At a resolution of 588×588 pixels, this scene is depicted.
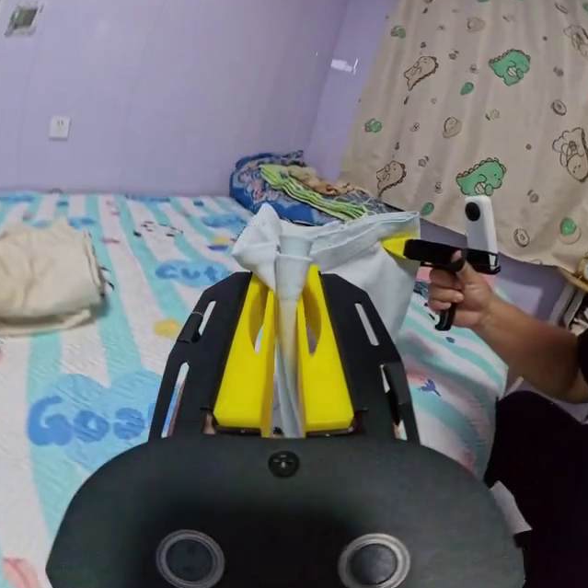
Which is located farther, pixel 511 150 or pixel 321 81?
pixel 321 81

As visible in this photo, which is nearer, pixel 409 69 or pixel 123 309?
pixel 123 309

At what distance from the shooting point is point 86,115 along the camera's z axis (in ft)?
2.92

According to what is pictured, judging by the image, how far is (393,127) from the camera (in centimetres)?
137.9

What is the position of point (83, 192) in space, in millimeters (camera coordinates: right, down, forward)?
(-1211, -541, 1102)

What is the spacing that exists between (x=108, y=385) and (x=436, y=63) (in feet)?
6.76

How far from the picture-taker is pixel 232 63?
121.9cm

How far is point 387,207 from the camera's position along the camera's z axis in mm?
1518

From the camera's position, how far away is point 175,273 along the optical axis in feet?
2.37

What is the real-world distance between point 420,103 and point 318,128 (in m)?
0.90

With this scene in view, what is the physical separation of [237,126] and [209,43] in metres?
0.61

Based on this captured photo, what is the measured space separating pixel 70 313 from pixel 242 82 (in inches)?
68.51

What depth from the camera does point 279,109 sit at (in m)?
1.63

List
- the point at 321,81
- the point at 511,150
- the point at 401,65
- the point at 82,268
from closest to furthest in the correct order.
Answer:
the point at 82,268 < the point at 511,150 < the point at 401,65 < the point at 321,81

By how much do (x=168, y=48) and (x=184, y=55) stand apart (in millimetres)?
111

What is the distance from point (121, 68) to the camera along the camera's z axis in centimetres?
85.6

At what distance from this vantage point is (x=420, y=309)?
0.96 m

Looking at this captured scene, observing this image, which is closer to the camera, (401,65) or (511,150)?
(511,150)

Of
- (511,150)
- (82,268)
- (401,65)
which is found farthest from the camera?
(401,65)

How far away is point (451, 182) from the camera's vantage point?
1195 mm

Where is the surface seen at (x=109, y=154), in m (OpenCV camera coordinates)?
(-1.055, -0.759, 1.092)

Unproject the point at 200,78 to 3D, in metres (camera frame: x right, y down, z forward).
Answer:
(-0.583, -1.302, 1.168)

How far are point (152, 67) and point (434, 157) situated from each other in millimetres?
1733
